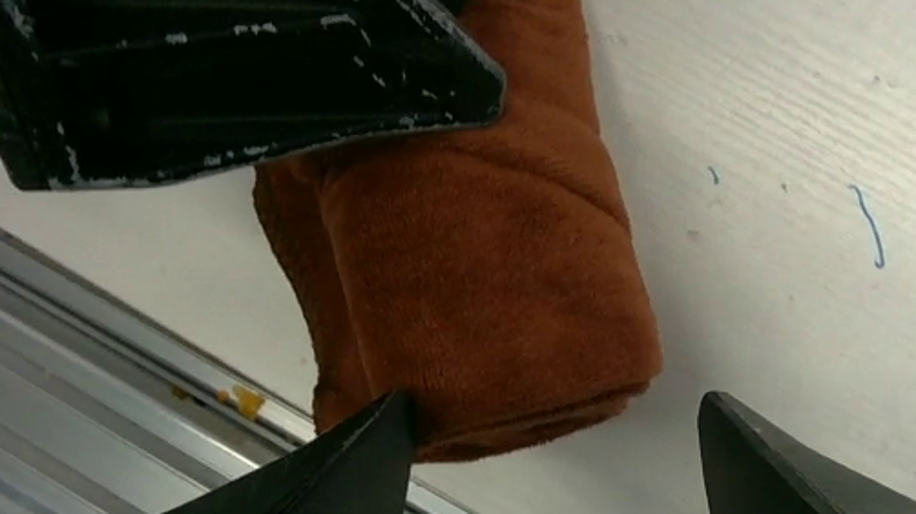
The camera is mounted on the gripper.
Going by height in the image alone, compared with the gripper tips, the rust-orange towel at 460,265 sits higher.
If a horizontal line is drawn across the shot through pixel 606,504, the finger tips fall above it.
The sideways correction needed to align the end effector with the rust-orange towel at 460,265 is 0.8 inches left.
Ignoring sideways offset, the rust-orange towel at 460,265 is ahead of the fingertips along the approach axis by 1.0 inches.
